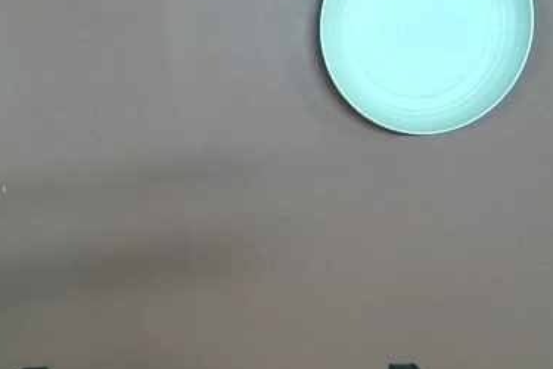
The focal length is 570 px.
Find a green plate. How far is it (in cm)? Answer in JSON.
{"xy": [426, 14], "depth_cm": 61.5}
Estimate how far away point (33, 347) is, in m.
0.681
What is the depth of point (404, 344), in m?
0.675
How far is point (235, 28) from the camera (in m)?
0.623
